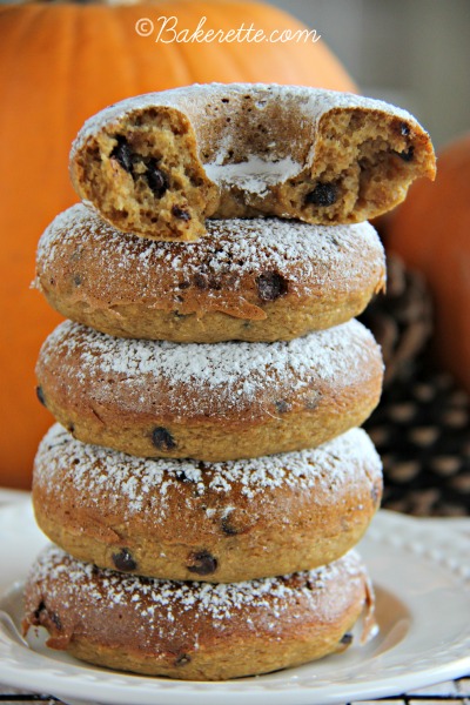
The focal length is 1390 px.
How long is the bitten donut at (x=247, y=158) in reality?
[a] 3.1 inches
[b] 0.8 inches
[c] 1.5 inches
a

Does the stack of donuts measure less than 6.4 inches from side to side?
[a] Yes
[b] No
a

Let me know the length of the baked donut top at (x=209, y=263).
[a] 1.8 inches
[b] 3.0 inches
b

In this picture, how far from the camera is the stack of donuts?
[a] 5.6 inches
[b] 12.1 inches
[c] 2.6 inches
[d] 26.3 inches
b

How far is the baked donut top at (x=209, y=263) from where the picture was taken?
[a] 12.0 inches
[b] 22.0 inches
a

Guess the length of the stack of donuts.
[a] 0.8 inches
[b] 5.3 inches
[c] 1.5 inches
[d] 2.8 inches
b

